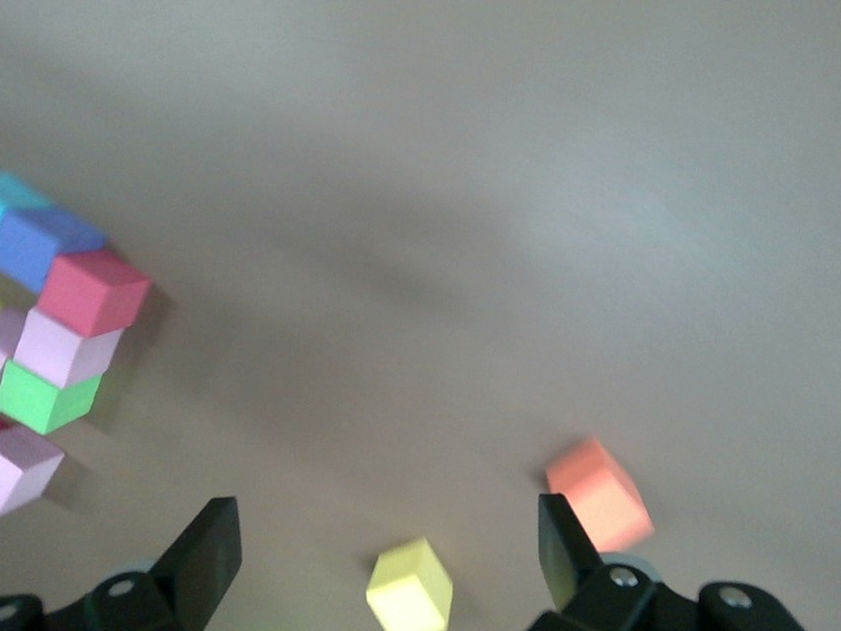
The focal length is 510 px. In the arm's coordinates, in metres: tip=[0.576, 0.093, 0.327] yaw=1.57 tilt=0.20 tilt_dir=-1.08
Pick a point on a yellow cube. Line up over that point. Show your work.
Yellow cube: pixel (410, 588)
Where the gripper would land: (470, 308)
Offset right in the picture ≈ -0.052 m
Offset up in the picture ≈ -0.267 m
Picture right, in the arm's axes = (cos(yaw), sin(yaw)) = (cos(1.57), sin(1.57)) = (0.001, 1.000)
Picture up, in the arm's axes = (-sin(yaw), cos(yaw)) = (-1.000, 0.001)
Move = offset right · picture right + offset up · picture up = -0.052 · (0.001, 1.000) + (-0.267) · (-1.000, 0.001) = (0.267, -0.052) m
Goal = tip + move = (0.576, 0.093) + (0.267, -0.052) = (0.843, 0.041) m
Distance to move = √(0.267² + (-0.052)²) = 0.272 m
Lined up to begin with (within 0.02 m)? 0.272 ≥ 0.02, so no
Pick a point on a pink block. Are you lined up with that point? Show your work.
Pink block: pixel (95, 292)
Where the gripper would land: (470, 308)
Offset right in the picture ≈ -0.350 m
Offset up in the picture ≈ 0.019 m
Picture right, in the arm's axes = (cos(yaw), sin(yaw)) = (cos(1.57), sin(1.57)) = (0.001, 1.000)
Picture up, in the arm's axes = (-sin(yaw), cos(yaw)) = (-1.000, 0.001)
Move = offset right · picture right + offset up · picture up = -0.350 · (0.001, 1.000) + 0.019 · (-1.000, 0.001) = (-0.019, -0.350) m
Goal = tip + move = (0.576, 0.093) + (-0.019, -0.350) = (0.557, -0.257) m
Distance to move = √((-0.019)² + (-0.350)²) = 0.351 m
Lined up (within 0.02 m)? 0.351 ≥ 0.02, so no
